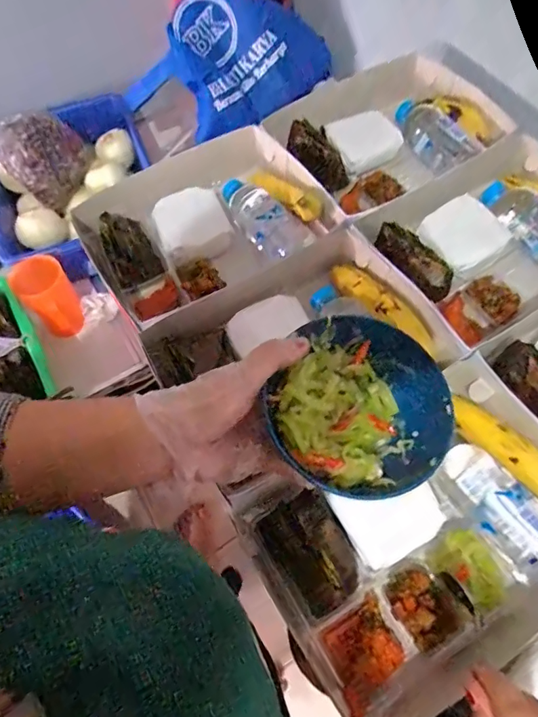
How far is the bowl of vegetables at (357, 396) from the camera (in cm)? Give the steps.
Edge pixels: (262, 406), (452, 406)
Actual span ≈ 14.5 cm
Span in pixels = 452 − 262 = 190 px
Focal length ≈ 480 px
Depth = focal length × actual span / span in pixels = 480 × 14.5 / 190 = 36.6 cm
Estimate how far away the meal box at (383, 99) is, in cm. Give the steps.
Edge pixels: (263, 126), (523, 102)
Actual span ≈ 36.1 cm
Span in pixels = √((523 − 263)² + (126 − 102)²) = 261 px
Depth = focal length × actual span / span in pixels = 480 × 36.1 / 261 = 66.4 cm
